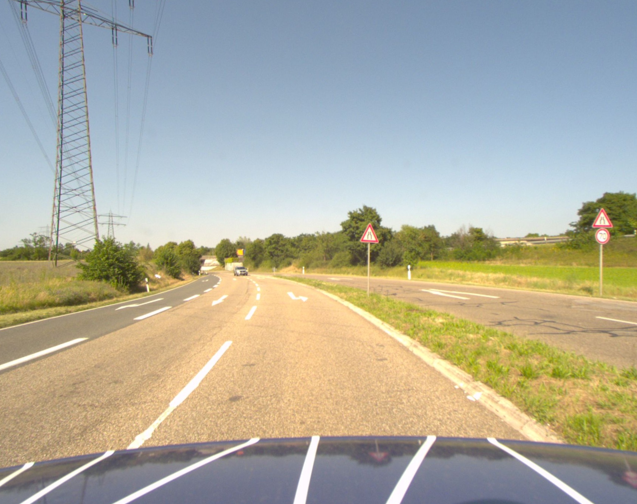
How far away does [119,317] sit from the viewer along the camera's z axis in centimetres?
1178

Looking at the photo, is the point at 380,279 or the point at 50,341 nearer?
the point at 50,341

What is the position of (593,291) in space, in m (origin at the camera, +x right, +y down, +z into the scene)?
(12.67, 1.82, 15.80)

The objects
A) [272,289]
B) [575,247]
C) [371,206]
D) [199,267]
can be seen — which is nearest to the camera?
[272,289]

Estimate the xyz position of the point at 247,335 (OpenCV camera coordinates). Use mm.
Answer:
(-1696, 1995, 8109)

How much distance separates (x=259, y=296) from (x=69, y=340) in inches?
409

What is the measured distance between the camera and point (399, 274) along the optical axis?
114 ft

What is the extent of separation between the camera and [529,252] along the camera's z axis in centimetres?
5698

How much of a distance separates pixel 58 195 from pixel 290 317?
184ft

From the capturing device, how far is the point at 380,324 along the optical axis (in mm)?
8442

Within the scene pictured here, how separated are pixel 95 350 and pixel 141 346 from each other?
0.92 meters

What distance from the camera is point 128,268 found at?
24.9 m

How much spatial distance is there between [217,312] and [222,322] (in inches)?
94.0

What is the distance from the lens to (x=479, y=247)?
212 ft

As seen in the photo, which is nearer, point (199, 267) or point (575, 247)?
point (575, 247)

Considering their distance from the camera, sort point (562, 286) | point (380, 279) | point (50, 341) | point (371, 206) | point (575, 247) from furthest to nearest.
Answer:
point (575, 247), point (371, 206), point (380, 279), point (562, 286), point (50, 341)

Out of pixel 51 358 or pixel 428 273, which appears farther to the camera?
pixel 428 273

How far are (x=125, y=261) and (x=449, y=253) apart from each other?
5652 centimetres

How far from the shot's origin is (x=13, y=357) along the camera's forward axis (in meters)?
6.71

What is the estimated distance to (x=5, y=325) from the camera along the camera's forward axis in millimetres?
10255

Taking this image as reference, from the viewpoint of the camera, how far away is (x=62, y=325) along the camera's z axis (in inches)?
416

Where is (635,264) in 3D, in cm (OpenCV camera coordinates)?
(3572, 137, 3882)

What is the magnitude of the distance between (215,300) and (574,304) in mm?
14693
